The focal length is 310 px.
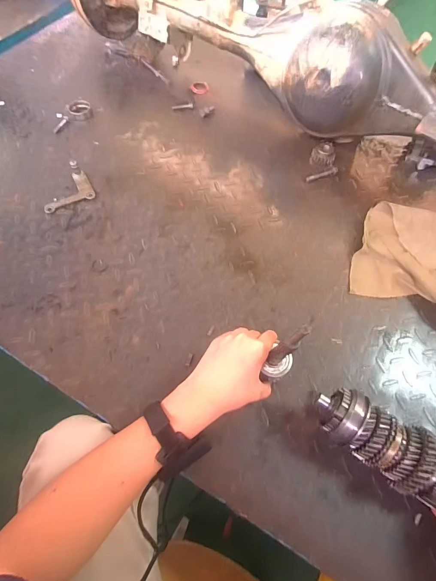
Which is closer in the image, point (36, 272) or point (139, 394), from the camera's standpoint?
point (139, 394)

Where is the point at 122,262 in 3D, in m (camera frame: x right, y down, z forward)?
(-0.169, -0.049, 0.550)

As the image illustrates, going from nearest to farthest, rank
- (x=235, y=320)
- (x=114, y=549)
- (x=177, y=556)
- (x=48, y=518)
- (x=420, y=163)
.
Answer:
(x=48, y=518)
(x=114, y=549)
(x=235, y=320)
(x=177, y=556)
(x=420, y=163)

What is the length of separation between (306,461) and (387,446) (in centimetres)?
10.4

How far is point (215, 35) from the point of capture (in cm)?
69.7

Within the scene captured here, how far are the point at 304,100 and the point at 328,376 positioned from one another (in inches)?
19.85

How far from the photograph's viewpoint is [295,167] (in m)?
0.675

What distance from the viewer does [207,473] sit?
15.50 inches

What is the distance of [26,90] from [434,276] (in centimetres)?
102.0

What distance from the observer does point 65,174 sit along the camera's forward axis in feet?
2.117

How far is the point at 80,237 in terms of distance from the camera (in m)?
0.575

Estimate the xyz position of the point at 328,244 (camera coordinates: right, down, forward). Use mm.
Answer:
(206, -85, 581)

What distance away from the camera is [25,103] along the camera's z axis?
2.537 feet

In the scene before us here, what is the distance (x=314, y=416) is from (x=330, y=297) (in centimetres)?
19.5

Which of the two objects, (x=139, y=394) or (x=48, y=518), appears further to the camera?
(x=139, y=394)

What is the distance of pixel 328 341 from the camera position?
0.489 meters

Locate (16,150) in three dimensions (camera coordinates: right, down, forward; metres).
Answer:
(-0.446, -0.309, 0.691)

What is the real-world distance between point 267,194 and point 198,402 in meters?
0.447

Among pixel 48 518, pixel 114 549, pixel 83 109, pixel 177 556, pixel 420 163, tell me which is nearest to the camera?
pixel 48 518

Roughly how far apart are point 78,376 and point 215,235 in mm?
329

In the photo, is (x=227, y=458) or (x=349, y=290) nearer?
(x=227, y=458)

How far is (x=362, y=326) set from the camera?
1.651 ft

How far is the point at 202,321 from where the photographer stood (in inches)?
19.61
